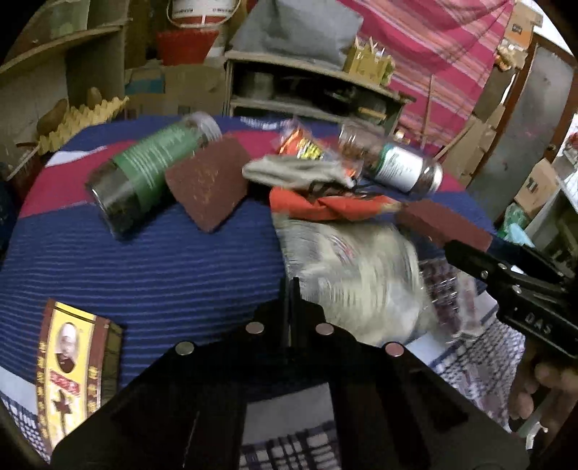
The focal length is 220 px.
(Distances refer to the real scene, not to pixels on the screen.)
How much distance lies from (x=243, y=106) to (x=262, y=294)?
845 millimetres

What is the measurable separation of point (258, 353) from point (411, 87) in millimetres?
1566

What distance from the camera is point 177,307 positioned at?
12.2 cm

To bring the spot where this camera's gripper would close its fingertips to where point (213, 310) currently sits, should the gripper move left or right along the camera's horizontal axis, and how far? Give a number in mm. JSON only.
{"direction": "left", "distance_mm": 47}

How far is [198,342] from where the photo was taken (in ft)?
0.368

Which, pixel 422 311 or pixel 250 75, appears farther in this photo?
pixel 250 75

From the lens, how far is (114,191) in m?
0.114

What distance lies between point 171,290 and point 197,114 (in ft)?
0.515

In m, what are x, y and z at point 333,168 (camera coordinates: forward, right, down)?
(0.161, 0.034, -0.047)

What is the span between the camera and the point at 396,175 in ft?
0.785

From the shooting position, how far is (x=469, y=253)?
11.1cm

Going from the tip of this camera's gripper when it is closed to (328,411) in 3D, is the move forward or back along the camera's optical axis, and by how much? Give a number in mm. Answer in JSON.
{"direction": "back", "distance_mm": 32}

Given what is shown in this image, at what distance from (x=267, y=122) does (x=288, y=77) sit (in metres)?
0.663

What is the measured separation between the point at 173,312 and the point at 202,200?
82mm

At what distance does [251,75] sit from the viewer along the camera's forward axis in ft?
2.314

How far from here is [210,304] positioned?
129 mm

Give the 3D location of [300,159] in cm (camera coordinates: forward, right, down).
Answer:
(16.8, 0.9, -5.6)

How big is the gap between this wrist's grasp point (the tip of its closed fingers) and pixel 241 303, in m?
0.032

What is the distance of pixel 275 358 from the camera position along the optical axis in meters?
0.065

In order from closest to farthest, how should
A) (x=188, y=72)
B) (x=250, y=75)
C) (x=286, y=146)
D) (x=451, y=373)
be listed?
(x=451, y=373)
(x=286, y=146)
(x=188, y=72)
(x=250, y=75)

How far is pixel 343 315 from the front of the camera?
0.124m

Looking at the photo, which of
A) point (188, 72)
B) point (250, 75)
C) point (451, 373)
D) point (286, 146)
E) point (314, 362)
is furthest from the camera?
point (250, 75)

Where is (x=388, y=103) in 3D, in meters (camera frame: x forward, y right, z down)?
(0.795, 0.437, -0.555)

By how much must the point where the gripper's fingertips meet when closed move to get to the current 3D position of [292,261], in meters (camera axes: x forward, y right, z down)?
(0.008, 0.002, -0.016)

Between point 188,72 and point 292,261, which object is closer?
point 292,261

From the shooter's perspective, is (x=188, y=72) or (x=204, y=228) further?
(x=188, y=72)

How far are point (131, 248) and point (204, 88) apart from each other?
0.606 metres
